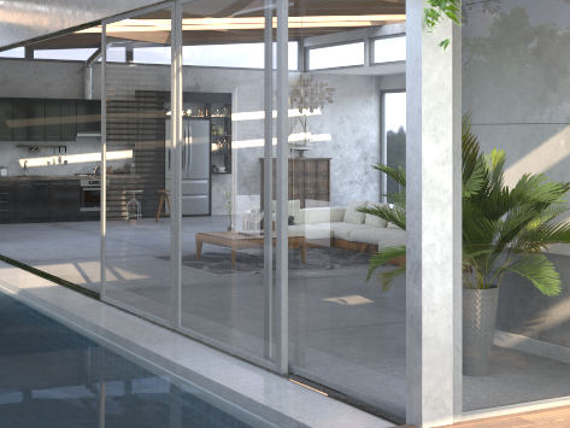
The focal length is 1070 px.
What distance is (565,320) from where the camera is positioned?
21.0ft

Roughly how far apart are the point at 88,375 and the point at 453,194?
10.1 feet

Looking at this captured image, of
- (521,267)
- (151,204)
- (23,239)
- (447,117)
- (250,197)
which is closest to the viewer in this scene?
(447,117)

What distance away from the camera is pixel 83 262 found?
1365cm

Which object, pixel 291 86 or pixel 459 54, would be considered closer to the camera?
pixel 459 54

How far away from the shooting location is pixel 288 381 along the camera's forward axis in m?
7.10

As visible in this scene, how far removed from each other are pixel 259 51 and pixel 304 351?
2.09m

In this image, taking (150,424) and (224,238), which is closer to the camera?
(150,424)

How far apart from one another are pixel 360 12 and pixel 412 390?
2.25 metres

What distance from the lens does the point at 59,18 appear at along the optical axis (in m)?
11.5

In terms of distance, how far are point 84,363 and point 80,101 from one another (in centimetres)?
1284

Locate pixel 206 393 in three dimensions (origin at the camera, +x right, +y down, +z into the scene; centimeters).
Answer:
(-51, 116, 702)

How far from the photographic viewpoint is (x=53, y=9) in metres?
11.7

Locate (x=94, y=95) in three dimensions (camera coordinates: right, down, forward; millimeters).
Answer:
(-3675, -2284, 20597)

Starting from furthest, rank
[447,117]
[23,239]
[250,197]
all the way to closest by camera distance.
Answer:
[23,239] > [250,197] > [447,117]

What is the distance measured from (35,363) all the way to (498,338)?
11.6 feet

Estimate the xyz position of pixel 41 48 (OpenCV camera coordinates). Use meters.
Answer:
(-4.58, -3.11, 20.05)

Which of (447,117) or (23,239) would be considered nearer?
(447,117)

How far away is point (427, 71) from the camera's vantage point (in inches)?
227

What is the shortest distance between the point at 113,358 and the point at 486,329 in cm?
316

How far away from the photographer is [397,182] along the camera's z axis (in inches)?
242

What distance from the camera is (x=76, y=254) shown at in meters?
14.5

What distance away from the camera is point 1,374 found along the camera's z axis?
7.55m
